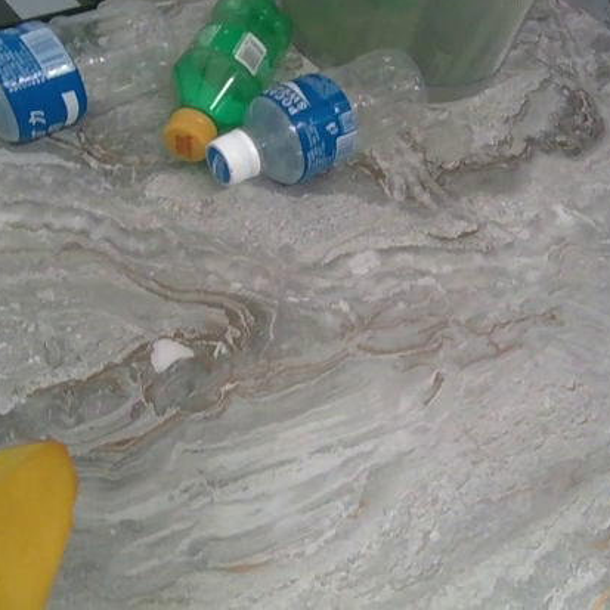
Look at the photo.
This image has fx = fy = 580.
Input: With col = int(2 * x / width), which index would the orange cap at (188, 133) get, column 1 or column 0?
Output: column 0
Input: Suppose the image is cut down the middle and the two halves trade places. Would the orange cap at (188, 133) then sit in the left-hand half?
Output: no
